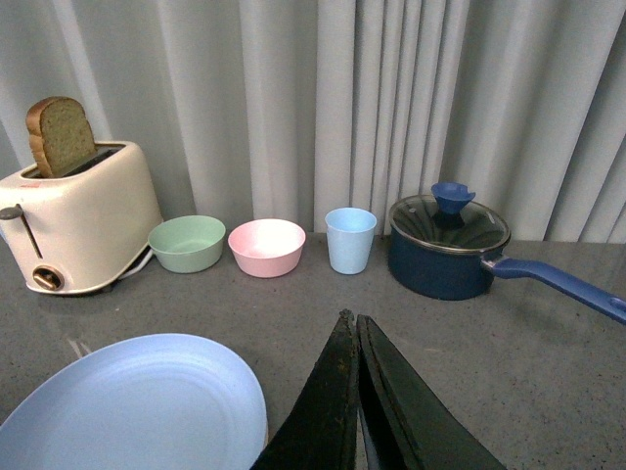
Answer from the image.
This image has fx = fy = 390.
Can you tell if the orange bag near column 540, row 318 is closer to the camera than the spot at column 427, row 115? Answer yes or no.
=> can't see any orange bag
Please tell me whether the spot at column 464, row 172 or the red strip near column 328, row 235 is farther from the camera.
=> can't see any red strip
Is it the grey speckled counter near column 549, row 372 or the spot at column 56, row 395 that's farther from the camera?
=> grey speckled counter near column 549, row 372
